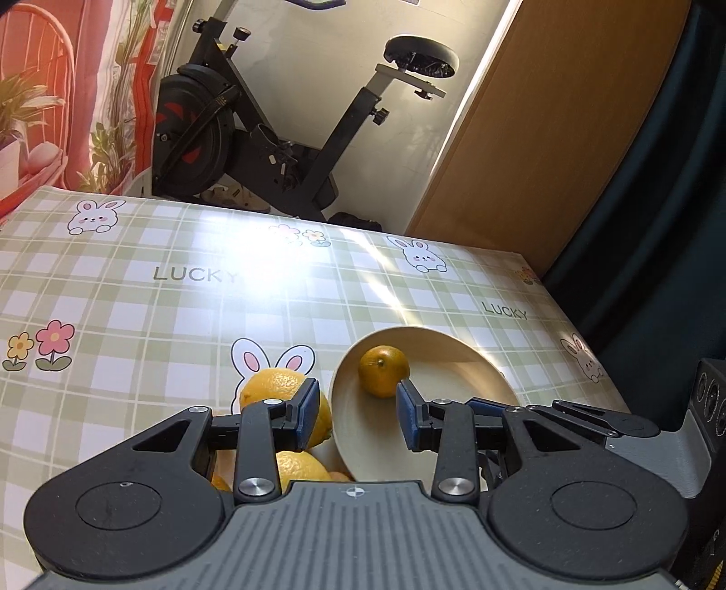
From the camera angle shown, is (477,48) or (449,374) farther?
(477,48)

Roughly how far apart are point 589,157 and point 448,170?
285 millimetres

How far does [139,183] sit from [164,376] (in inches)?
39.06

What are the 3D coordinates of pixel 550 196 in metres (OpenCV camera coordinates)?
(0.374, -0.211, 0.551)

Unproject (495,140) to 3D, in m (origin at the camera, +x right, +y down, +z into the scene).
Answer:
(0.251, -0.299, 0.521)

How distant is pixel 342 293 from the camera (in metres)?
0.368

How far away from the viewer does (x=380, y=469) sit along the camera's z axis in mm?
233

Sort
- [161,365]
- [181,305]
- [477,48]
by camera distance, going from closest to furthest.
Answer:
[161,365] → [181,305] → [477,48]

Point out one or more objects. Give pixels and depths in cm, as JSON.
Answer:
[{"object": "wooden panel", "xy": [545, 122], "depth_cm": 46.9}, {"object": "small orange", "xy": [384, 370], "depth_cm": 26.0}, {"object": "cream plate", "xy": [458, 368], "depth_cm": 33.3}]

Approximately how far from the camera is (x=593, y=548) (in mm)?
35

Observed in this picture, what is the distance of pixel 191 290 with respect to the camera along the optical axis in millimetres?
298

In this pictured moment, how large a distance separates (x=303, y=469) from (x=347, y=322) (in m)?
0.187

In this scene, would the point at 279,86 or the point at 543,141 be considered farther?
the point at 279,86

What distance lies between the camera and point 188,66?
0.784 metres

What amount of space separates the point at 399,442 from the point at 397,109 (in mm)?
1233

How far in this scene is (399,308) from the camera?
1.251ft

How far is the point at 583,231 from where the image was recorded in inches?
22.06

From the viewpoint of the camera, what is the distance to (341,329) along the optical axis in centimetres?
33.0
